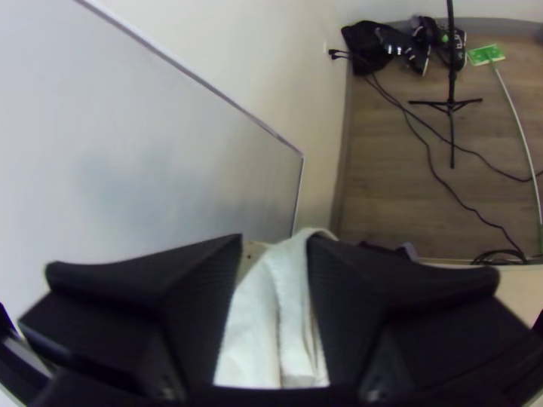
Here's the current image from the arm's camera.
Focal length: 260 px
Tell me whether the spot at (412, 102) is closer to the camera than the spot at (240, 164). Reply YES or NO.
Answer: NO
From where the camera stands, is the spot at (438, 215) or the spot at (348, 197) closer?
Answer: The spot at (438, 215)
Does the spot at (104, 151) sit beyond the 0.86 meters mark from the camera? Reply YES or NO.
Answer: NO
